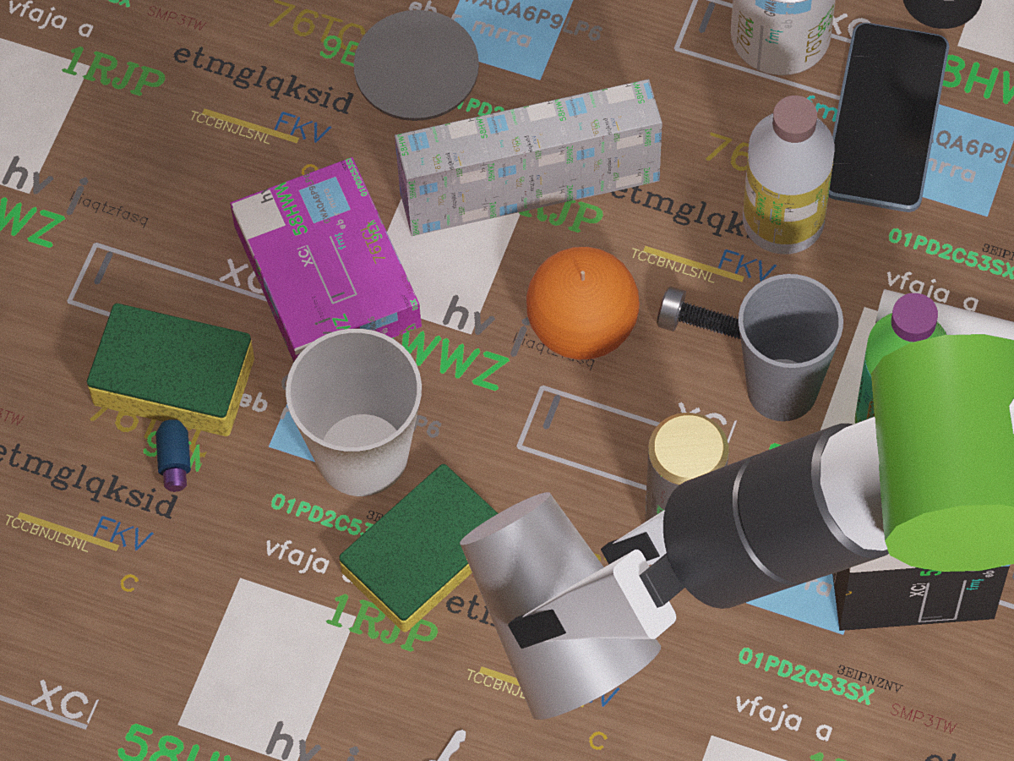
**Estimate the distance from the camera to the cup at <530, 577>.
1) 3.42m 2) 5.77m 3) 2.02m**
3)

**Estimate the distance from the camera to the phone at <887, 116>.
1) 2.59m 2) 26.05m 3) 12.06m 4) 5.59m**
1)

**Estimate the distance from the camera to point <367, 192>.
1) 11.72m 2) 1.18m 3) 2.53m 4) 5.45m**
3)

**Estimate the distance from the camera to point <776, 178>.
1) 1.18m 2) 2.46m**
2)

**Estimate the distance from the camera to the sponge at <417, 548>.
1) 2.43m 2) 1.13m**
1)

